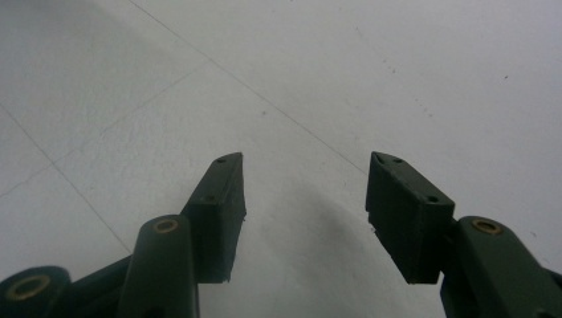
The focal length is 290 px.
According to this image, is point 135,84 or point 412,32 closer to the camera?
point 135,84

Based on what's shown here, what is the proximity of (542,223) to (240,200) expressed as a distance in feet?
0.46

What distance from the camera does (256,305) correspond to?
10.6cm

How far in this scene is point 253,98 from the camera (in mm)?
153

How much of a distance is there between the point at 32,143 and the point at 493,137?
0.750ft

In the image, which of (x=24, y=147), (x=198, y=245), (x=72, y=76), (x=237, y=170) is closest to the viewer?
(x=198, y=245)

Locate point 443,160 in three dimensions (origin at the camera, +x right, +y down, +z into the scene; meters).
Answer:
(0.082, 0.001, 0.144)

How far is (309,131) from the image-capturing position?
0.14 metres

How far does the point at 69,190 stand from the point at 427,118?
17.6 centimetres

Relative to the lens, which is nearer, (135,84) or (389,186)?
(389,186)

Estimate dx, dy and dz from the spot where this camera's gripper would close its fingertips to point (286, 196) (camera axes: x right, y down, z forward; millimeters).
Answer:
(-6, 10, 15)

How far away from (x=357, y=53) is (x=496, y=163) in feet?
0.32

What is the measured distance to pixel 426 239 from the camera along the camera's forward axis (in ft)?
0.22

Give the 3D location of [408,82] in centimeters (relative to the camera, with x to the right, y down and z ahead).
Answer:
(7.5, -4.4, 16.8)

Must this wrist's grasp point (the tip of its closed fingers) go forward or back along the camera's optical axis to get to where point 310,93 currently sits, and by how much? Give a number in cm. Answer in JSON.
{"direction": "forward", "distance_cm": 4.5}

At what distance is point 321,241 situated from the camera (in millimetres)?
119

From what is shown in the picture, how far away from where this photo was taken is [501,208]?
133mm

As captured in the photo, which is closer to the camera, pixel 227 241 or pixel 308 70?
pixel 227 241

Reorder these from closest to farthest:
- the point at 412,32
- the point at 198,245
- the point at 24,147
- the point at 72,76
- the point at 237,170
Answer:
the point at 198,245 < the point at 237,170 < the point at 24,147 < the point at 72,76 < the point at 412,32

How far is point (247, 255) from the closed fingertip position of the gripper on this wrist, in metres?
0.04

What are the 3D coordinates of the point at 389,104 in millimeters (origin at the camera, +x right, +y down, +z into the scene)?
(60, -30, 159)

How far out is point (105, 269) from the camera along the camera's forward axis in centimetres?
6.1

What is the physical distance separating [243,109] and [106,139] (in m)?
0.07

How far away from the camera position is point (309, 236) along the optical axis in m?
0.12

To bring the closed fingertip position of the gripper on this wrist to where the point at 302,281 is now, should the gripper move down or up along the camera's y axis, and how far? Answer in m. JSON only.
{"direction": "down", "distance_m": 0.041}

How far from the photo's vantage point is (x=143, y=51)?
16.3 cm

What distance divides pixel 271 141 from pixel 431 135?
84 mm
